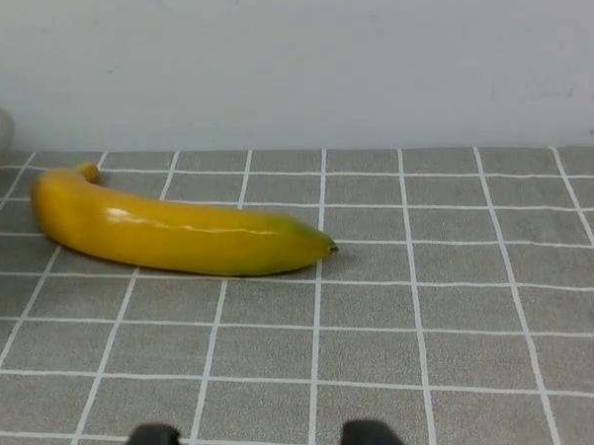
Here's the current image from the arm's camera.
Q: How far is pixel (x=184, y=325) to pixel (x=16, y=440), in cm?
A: Close to 10.0 cm.
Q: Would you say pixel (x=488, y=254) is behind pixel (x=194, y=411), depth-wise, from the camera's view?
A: yes
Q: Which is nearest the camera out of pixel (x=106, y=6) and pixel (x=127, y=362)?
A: Pixel (x=127, y=362) sits closer.
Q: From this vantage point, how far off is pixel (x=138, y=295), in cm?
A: The camera is 44.6 cm from pixel (x=138, y=295).
